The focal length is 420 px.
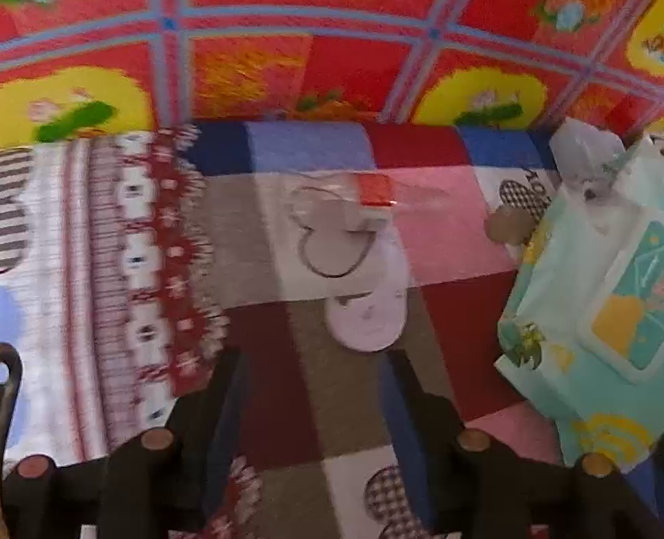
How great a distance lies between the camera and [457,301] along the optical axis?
0.239 metres

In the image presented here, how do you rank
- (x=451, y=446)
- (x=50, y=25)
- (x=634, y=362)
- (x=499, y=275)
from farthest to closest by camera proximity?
(x=499, y=275), (x=634, y=362), (x=50, y=25), (x=451, y=446)

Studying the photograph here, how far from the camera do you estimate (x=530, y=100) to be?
294 mm

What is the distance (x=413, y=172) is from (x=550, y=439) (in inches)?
7.54

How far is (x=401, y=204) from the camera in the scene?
10.11 inches

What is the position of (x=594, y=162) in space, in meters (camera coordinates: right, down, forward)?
(0.210, -0.082, 0.283)

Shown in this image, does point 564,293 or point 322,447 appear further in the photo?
point 564,293

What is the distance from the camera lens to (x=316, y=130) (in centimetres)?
26.2

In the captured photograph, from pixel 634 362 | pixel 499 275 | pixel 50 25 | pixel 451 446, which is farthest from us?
pixel 499 275

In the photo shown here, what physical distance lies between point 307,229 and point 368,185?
1.66 inches

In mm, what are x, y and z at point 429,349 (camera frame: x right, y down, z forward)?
(53, 44, 223)

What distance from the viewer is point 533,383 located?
0.663 ft

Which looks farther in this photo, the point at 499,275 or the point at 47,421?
the point at 499,275

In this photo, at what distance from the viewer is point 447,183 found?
273mm

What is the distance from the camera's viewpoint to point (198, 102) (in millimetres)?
233

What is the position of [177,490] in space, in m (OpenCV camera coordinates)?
(-0.029, 0.043, 0.069)

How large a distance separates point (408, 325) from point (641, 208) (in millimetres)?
170

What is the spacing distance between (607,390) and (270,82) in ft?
0.888

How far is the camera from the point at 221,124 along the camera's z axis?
0.805 ft

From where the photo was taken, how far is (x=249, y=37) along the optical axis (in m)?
0.197

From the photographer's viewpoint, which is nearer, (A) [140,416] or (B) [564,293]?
(A) [140,416]

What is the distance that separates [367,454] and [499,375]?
91 mm

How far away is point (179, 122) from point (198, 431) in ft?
0.711
